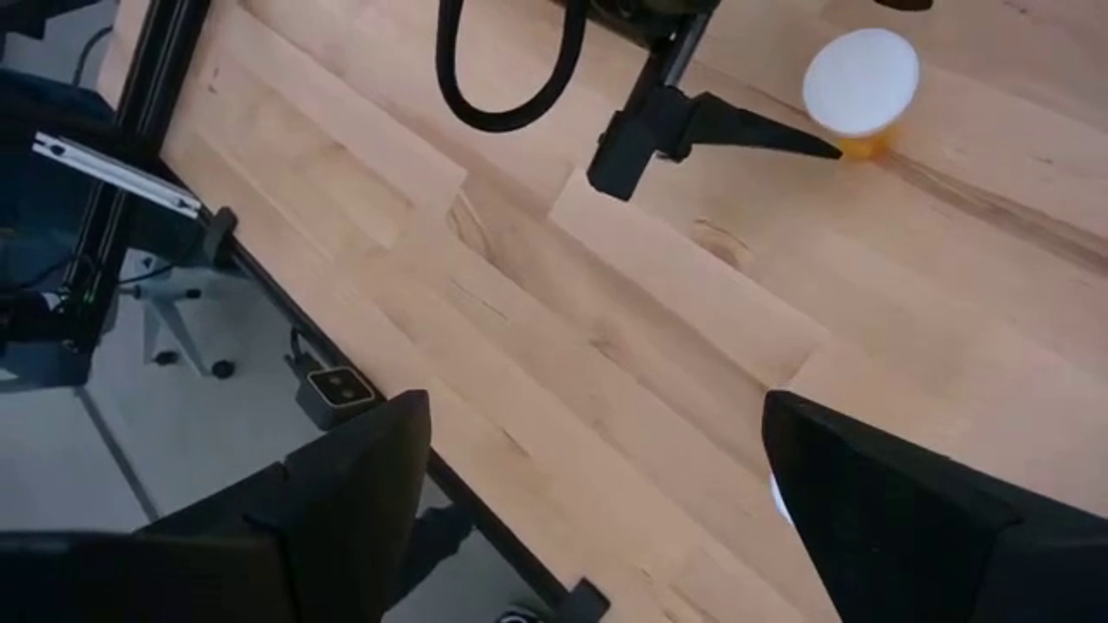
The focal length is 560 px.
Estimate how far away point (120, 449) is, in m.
2.268
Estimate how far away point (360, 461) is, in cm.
7.6
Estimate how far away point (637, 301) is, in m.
0.359
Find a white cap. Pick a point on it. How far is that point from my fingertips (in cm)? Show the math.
Where the fingertips would meet: at (604, 410), depth ≈ 10.9 cm
White cap: at (863, 70), depth ≈ 24.0 cm
Ahead = object depth - fingertip depth = 24.0 - 10.9 = 13.1 cm
Right of the fingertips ≈ 12.4 cm
Down from the fingertips ≈ -12.4 cm
Straight-line distance = √(ahead² + right² + down²) = √(13.1² + 12.4² + (-12.4)²) = 21.9 cm
